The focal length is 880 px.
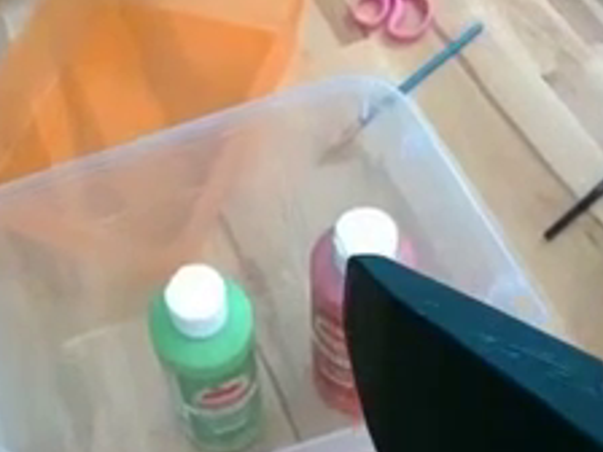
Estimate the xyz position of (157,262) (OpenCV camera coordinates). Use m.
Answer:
(-0.098, 0.025, 0.595)

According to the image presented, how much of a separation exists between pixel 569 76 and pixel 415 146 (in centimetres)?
25.8

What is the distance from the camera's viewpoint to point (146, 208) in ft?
1.641

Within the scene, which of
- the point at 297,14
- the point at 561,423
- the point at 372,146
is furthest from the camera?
the point at 297,14

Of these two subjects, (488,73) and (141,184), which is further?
(488,73)

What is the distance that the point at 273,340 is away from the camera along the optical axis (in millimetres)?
567

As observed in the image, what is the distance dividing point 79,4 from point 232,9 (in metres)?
0.122

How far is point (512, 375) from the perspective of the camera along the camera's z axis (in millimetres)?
81

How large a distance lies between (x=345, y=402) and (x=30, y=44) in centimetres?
34.7

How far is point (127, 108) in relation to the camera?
26.06 inches

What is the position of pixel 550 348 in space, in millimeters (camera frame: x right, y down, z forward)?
(22, 11, 88)

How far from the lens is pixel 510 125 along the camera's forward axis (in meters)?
0.652

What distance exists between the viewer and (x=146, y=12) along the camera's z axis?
705 millimetres

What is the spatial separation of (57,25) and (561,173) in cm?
37.4

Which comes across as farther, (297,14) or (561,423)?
(297,14)

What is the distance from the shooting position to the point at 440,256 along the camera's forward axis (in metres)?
0.437

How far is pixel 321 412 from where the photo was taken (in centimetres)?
54.4

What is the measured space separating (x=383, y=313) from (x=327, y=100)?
1.265ft

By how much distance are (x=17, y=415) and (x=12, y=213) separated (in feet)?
0.356

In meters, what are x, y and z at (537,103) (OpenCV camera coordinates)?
(0.159, -0.087, 0.662)

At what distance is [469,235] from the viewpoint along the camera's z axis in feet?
1.428

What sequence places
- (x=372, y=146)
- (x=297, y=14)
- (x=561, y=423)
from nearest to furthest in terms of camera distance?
(x=561, y=423) → (x=372, y=146) → (x=297, y=14)
